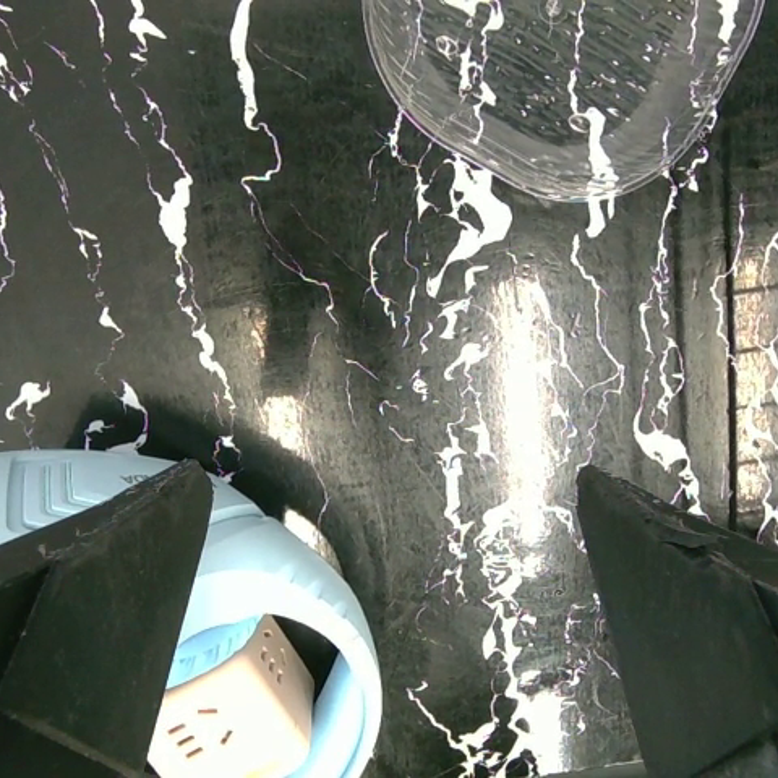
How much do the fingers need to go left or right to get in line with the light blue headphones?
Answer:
left: 4.9 centimetres
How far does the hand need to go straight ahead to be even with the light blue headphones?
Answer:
approx. 1.3 centimetres
